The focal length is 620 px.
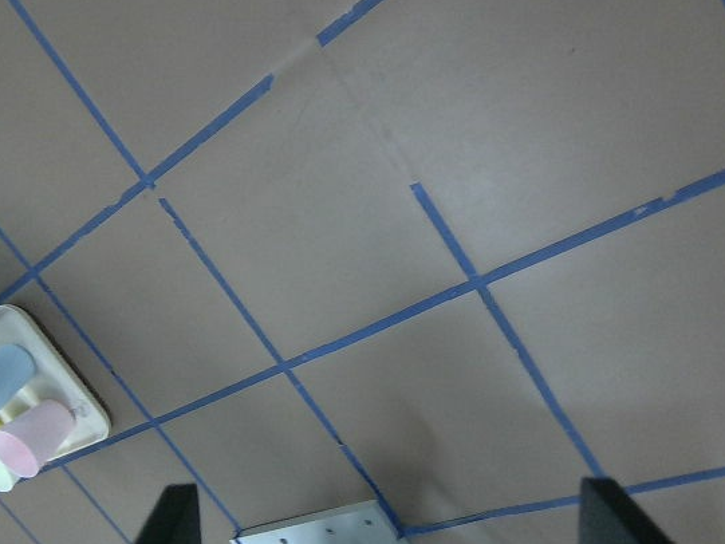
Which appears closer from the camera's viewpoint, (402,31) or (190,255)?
(402,31)

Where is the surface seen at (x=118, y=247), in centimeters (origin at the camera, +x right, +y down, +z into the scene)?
(-26.7, -2.7, 67.2)

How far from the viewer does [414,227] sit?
54.0cm

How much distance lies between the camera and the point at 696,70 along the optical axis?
417 millimetres

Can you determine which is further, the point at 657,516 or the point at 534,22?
the point at 657,516

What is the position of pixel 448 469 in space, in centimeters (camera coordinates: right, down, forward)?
(8.9, 20.6, 65.4)

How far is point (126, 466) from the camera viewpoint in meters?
0.86

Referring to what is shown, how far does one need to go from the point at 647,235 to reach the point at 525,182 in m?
0.10

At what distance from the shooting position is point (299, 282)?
0.61 metres

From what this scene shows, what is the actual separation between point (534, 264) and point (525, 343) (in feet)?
0.26

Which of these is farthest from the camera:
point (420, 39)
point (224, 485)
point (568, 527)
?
point (224, 485)

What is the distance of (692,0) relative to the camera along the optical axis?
0.40 metres

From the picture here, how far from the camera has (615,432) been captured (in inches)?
22.19

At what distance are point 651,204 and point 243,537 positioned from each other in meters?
0.66

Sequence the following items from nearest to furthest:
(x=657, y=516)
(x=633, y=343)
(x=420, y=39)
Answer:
1. (x=420, y=39)
2. (x=633, y=343)
3. (x=657, y=516)

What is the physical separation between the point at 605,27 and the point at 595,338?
24.6 cm

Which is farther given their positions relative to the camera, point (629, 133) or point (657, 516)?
point (657, 516)

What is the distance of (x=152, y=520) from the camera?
12.6 centimetres

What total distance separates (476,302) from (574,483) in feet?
0.69

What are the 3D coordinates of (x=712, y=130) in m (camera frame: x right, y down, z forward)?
(0.237, -0.096, 0.430)

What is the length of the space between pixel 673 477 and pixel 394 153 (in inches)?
14.95

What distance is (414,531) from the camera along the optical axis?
0.71m

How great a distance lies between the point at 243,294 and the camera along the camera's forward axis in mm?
642
